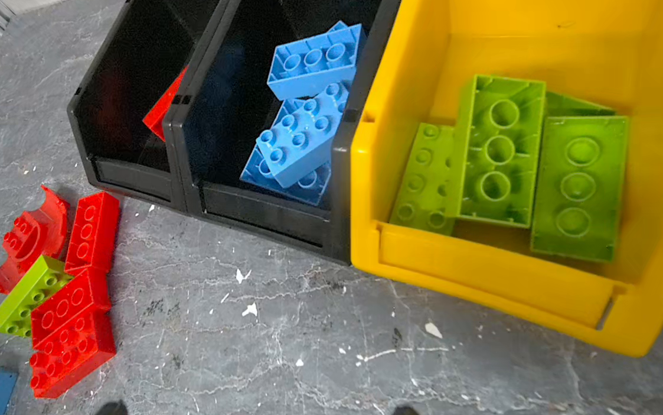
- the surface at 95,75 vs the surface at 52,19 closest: surface at 95,75
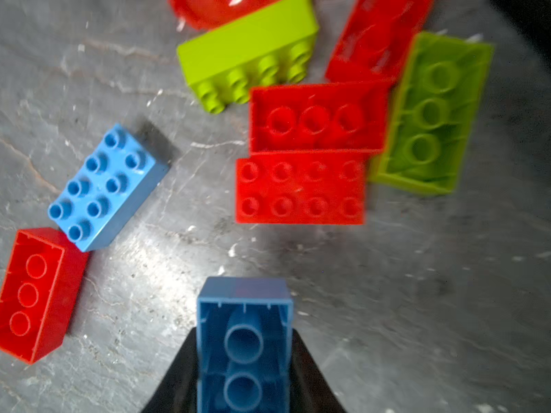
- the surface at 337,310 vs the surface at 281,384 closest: surface at 281,384
